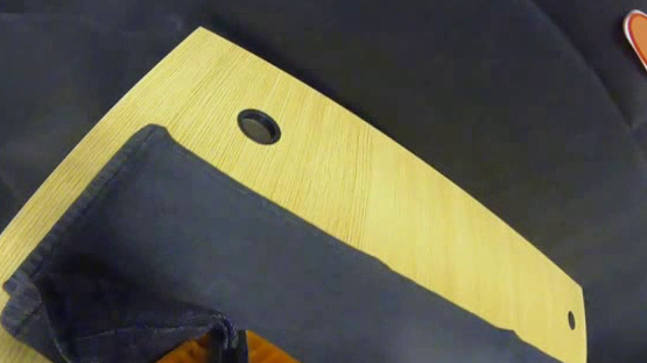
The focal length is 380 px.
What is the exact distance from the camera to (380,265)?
430 mm

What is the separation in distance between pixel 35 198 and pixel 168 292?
0.14 meters

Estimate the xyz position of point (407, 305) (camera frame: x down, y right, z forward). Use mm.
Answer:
(165, 107, 418)

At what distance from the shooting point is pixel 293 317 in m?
0.32

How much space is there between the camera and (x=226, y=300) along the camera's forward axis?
0.29 m

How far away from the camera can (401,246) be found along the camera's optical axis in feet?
1.59

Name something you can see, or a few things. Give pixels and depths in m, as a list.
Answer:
- light wooden table (417, 205): 0.570 m

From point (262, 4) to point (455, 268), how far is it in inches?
20.36

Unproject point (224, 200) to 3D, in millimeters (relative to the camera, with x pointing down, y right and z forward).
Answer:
(21, -95, 351)

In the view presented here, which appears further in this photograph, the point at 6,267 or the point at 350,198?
the point at 350,198

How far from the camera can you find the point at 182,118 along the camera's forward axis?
386 mm

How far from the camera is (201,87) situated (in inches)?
17.08

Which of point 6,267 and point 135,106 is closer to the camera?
point 6,267

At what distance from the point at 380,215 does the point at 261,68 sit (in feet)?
0.98

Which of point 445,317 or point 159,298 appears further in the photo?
point 445,317

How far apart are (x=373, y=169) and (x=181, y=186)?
1.000 ft

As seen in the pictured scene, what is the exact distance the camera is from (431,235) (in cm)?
54.6

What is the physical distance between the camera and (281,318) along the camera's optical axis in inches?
12.30
